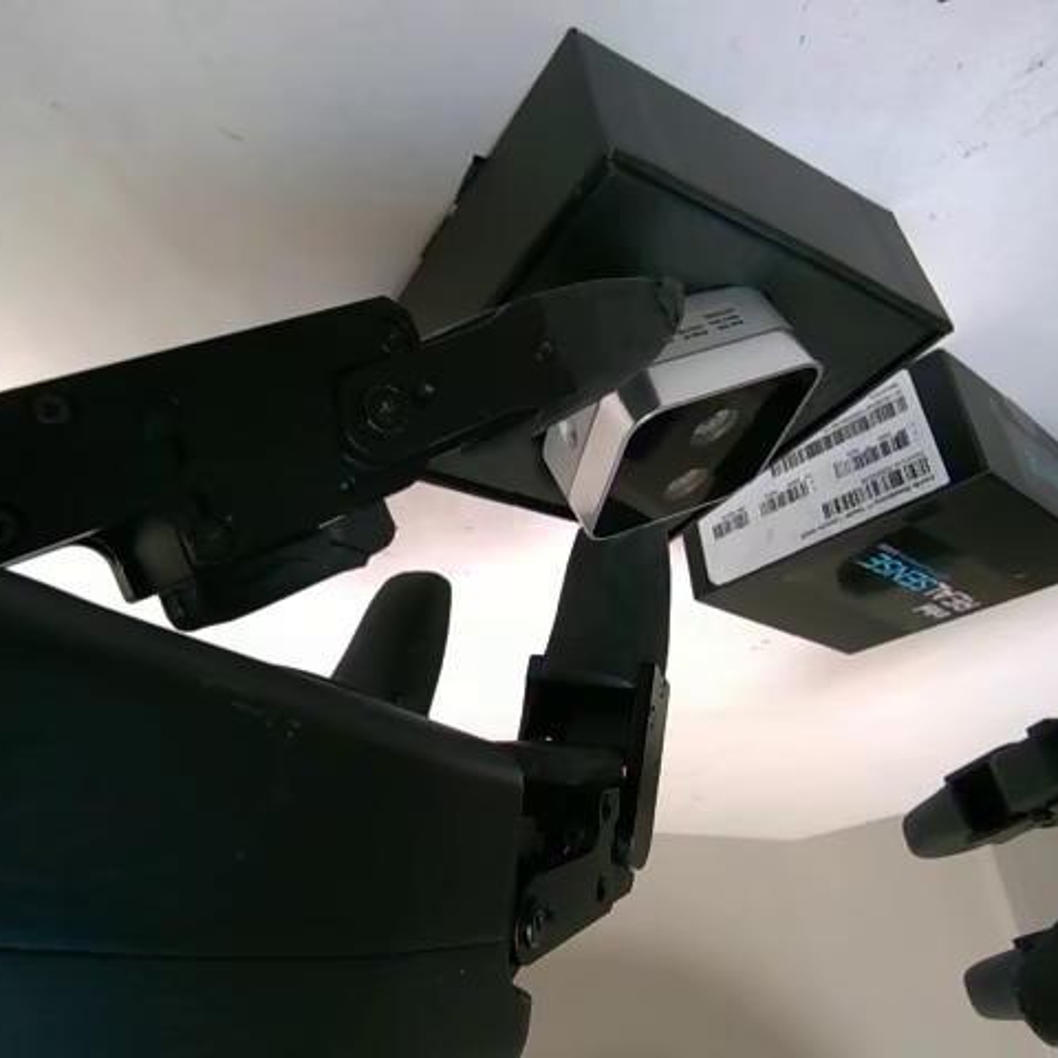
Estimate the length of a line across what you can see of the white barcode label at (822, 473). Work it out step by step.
Physical size ≈ 7.2 cm
Opposite edges: (699, 529), (928, 426)
Size in pixels = sqrt((928 - 699)^2 + (529 - 426)^2) = 251 px
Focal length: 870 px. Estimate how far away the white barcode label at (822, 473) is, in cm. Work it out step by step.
Depth = focal length * physical size / size in pixels = 870 * 7.2 / 251 = 25.0 cm
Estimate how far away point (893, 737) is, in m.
0.550
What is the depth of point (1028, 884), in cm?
118.9
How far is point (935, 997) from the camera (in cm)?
105.4
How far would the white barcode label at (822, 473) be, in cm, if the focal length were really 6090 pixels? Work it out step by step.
Depth = focal length * physical size / size in pixels = 6090 * 7.2 / 251 = 174.7 cm
